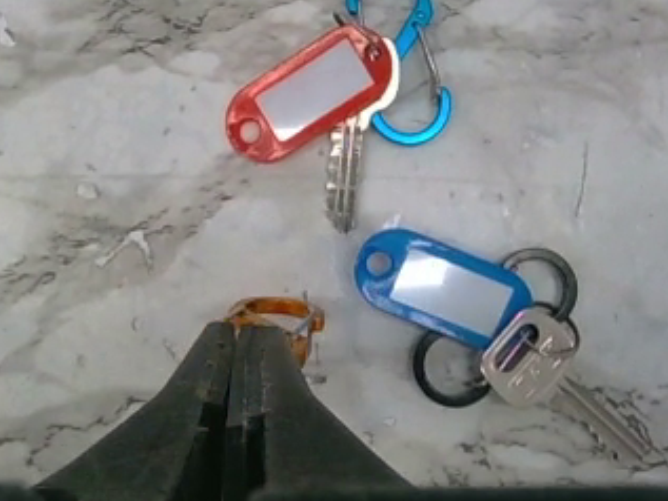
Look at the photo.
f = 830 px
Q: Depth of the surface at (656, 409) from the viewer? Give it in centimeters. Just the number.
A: 23.0
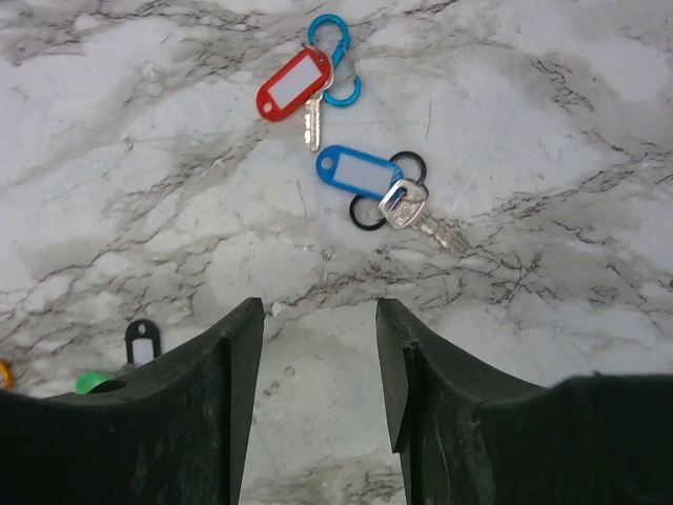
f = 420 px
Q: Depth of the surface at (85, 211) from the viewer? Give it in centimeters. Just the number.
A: 25.0
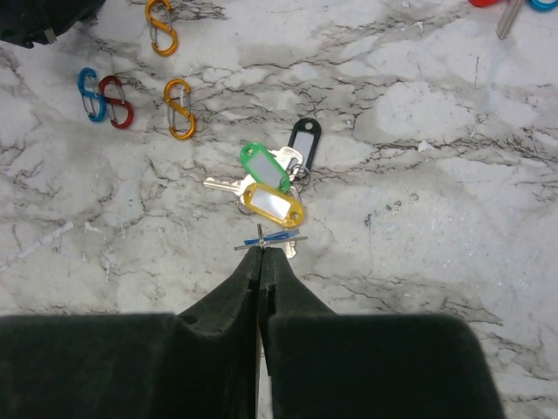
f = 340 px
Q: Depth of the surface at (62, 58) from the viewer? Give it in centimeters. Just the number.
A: 30.8
